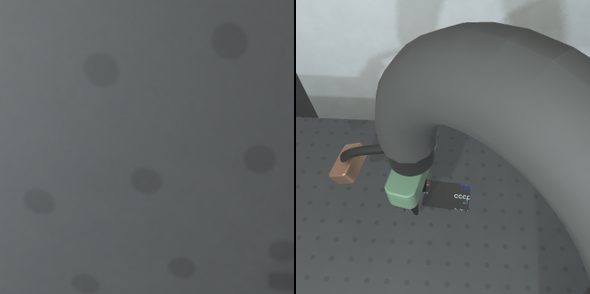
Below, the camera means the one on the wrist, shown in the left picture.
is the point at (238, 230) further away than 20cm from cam nope
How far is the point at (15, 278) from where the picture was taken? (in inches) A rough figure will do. 6
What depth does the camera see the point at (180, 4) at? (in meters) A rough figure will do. 0.11
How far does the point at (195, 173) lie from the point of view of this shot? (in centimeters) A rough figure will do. 13
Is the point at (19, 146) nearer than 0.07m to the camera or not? nope
